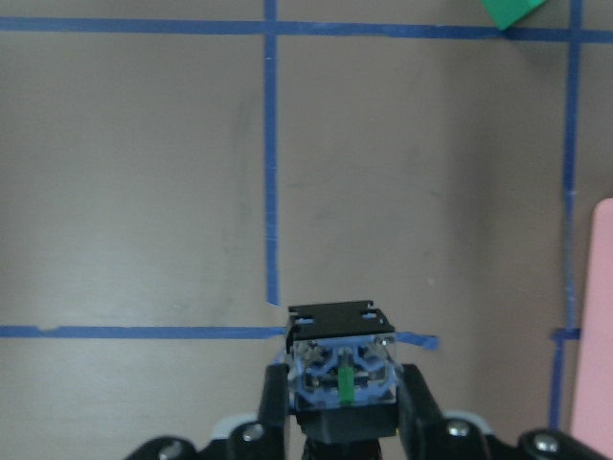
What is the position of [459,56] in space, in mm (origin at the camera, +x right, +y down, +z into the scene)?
(115, -134, 338)

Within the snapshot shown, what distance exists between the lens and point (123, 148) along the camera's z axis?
34.0 centimetres

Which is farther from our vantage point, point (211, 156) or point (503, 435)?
point (503, 435)

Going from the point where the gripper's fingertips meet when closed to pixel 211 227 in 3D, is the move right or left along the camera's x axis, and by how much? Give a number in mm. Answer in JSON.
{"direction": "left", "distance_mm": 88}

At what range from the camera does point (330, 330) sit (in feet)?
0.488

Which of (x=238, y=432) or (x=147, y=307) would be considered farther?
(x=147, y=307)

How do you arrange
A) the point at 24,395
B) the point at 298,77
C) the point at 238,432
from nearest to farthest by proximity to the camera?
the point at 238,432
the point at 298,77
the point at 24,395

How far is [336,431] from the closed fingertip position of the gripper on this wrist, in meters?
0.017

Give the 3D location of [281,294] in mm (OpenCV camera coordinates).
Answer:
(-21, 50, 356)

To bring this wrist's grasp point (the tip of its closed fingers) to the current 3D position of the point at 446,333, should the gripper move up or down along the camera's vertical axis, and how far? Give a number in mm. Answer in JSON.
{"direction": "down", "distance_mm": 25}

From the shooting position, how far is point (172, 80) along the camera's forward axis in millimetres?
335

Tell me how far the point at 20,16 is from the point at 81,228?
6.40 inches

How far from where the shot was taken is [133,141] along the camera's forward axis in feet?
1.114

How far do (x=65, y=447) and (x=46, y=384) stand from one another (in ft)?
0.182

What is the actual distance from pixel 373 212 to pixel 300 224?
0.058m

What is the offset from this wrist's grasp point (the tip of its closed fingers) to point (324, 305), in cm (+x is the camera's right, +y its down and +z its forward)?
(-0.6, -2.9, 1.2)

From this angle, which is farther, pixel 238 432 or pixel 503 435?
pixel 503 435

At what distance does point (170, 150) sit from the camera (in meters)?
0.341

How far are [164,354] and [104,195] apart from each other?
134mm

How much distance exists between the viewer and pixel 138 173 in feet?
1.124

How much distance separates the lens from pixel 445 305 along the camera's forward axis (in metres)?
0.360

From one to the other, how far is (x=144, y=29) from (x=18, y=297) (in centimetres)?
23.1

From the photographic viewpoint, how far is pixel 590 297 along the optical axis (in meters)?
0.351

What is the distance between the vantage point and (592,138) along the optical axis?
1.140 feet

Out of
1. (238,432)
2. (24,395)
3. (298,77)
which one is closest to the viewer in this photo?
(238,432)

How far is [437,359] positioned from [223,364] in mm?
174

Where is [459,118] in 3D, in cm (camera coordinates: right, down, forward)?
(11.7, -8.8, 34.4)
